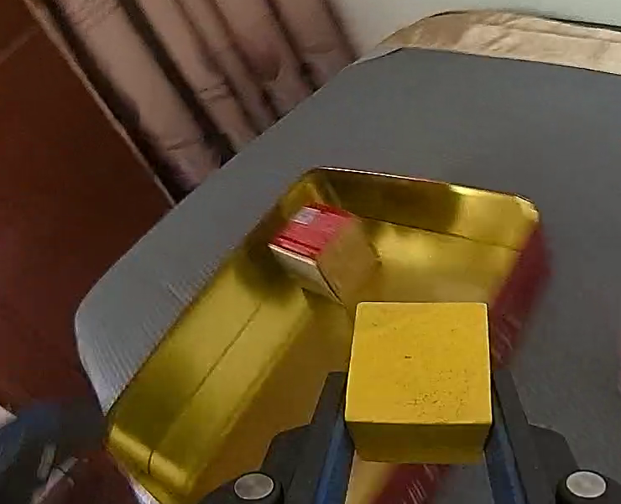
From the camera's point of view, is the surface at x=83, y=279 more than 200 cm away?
no
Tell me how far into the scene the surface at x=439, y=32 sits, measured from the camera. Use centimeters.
54.4
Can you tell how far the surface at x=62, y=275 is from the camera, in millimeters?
885
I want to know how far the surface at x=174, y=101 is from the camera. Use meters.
0.768
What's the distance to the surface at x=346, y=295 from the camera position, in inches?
12.9
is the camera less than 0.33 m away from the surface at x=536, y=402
yes
